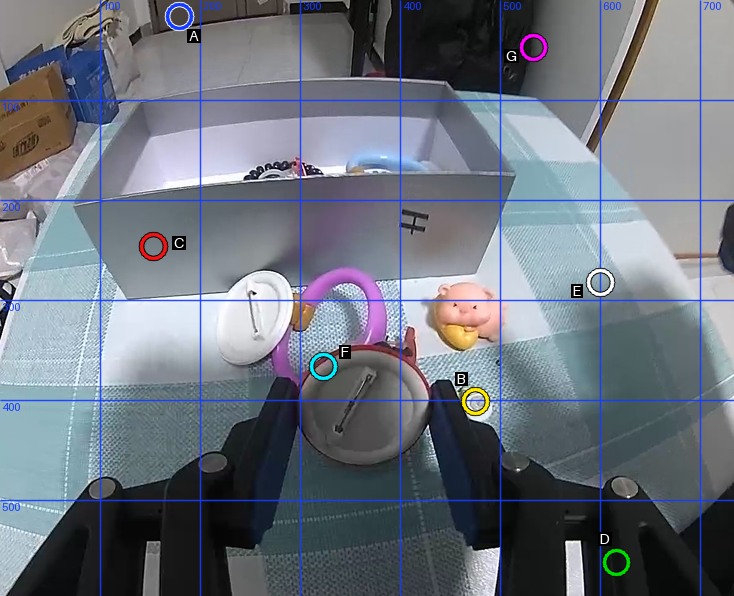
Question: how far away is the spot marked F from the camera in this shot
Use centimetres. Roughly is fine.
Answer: 11cm.

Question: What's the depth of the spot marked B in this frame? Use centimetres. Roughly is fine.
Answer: 15cm.

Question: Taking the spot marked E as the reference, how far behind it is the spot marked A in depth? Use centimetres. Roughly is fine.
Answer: 146cm.

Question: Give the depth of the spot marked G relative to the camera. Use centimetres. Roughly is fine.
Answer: 42cm.

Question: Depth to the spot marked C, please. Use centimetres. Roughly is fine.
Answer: 14cm.

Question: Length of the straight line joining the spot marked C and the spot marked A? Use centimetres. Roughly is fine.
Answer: 253cm.

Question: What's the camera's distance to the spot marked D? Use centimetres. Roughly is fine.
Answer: 5cm.

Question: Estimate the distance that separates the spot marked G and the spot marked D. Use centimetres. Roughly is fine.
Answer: 59cm.

